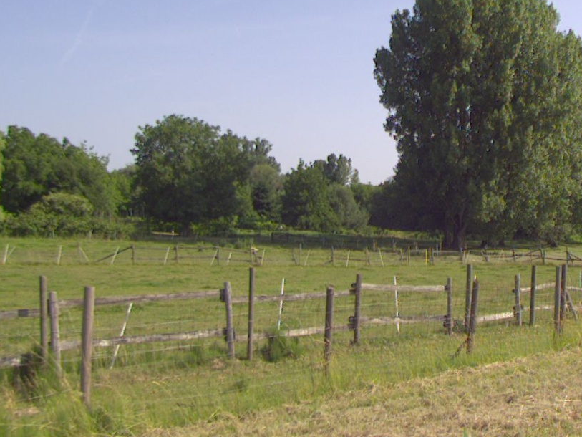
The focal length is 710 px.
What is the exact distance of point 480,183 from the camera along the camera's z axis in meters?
75.2

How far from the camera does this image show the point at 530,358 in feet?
35.6

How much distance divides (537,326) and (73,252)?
46633 mm

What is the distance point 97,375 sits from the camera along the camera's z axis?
1055cm

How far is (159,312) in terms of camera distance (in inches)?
890

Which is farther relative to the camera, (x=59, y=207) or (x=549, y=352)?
(x=59, y=207)

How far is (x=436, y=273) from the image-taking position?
4510cm

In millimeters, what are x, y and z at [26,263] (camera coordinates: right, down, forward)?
(-16239, 2755, 45709)

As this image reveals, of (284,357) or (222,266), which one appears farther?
(222,266)

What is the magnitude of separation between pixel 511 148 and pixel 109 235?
4491cm

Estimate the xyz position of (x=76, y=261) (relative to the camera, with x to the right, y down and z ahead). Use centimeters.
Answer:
(-1435, 286, 4956)

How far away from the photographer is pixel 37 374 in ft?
32.2

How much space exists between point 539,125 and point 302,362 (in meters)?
70.3

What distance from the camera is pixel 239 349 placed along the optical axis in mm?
13758

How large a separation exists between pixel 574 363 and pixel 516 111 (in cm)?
7047

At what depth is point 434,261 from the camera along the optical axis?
5426cm

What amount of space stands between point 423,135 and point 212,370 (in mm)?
70663

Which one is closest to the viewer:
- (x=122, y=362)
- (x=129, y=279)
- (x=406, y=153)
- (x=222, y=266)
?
(x=122, y=362)

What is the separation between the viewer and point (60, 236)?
7642 centimetres

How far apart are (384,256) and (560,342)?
5240cm

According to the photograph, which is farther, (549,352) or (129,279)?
(129,279)

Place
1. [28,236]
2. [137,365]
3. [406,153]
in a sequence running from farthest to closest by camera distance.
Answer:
1. [406,153]
2. [28,236]
3. [137,365]

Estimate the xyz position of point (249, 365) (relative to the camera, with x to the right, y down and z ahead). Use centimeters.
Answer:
(-66, 232, 1168)
